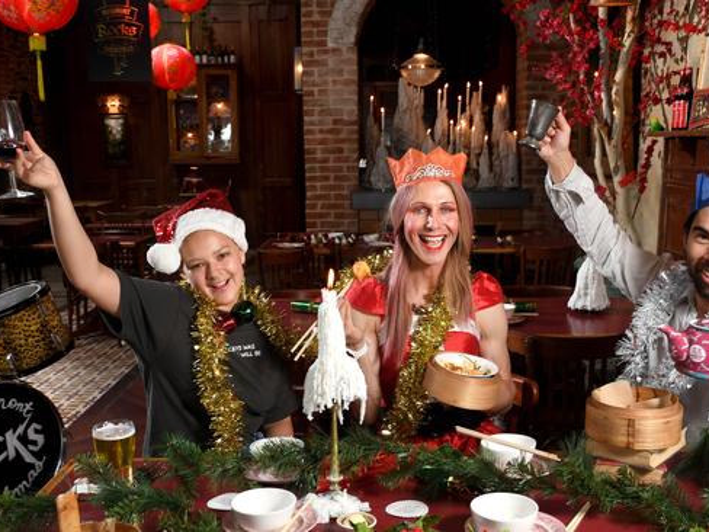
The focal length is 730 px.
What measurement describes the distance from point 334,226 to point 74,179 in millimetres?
6825

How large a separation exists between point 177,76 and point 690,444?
24.9 ft

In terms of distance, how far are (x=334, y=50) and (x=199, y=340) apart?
563cm

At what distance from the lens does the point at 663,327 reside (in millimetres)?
1396

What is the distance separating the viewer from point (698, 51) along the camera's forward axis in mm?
5008

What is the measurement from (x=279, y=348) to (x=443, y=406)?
53 centimetres

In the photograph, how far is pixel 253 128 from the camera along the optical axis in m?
11.8

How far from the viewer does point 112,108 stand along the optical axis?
1213 cm

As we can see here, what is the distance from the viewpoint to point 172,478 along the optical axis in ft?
5.16

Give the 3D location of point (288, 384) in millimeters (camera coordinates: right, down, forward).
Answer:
(-197, 354, 2178)

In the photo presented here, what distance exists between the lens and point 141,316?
203 centimetres

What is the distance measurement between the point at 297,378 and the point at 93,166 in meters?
10.7

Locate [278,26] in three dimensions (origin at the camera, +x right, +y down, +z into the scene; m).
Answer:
(-1.21, -3.79, 11.57)

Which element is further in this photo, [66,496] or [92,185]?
[92,185]

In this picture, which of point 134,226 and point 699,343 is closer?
point 699,343

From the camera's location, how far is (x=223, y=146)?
11.7m

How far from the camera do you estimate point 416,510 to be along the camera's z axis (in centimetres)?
140

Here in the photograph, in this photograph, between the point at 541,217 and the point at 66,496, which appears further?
the point at 541,217

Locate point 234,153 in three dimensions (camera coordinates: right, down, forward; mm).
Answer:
(-1907, -1795, 11656)

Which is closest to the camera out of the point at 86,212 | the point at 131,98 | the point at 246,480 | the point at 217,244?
the point at 246,480

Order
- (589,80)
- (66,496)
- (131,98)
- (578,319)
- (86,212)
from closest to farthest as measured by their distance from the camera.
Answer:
(66,496) < (578,319) < (589,80) < (86,212) < (131,98)

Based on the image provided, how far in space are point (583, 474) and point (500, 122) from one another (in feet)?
22.4

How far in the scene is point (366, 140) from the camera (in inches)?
318
